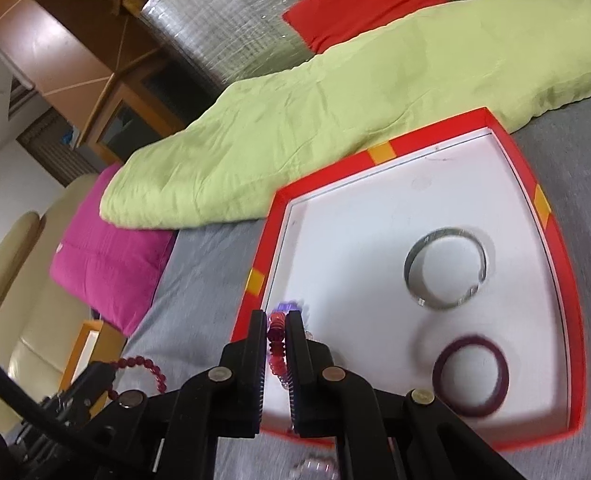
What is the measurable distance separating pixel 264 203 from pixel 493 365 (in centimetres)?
30.8

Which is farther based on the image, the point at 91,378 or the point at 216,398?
the point at 91,378

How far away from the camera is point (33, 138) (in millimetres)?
2858

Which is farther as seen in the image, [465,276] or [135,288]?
[135,288]

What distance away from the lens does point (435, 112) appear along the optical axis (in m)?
0.252

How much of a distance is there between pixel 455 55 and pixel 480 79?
47 millimetres

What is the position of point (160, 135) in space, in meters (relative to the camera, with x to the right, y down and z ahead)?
(-0.444, -0.352, 0.840)

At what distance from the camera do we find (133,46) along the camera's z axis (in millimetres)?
719

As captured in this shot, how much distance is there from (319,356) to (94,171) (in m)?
5.049

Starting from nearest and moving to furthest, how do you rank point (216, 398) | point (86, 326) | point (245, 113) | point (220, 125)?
1. point (216, 398)
2. point (245, 113)
3. point (220, 125)
4. point (86, 326)

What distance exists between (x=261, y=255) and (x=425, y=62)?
294mm

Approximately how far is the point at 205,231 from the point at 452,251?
411 mm

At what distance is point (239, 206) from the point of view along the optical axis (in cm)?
37.4

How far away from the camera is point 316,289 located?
0.844 ft

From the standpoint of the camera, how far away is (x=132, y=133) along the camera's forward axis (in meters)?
0.848

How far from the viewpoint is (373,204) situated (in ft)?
0.893

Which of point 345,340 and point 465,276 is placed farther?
point 345,340

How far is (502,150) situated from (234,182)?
0.305 m

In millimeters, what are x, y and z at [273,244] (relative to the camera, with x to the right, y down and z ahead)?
(-25, 5, 324)

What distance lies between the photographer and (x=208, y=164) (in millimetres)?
393

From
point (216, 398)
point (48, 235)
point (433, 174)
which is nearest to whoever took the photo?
point (216, 398)

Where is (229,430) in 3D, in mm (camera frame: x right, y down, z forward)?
(-17, 53, 66)

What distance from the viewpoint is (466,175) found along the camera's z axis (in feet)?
0.712
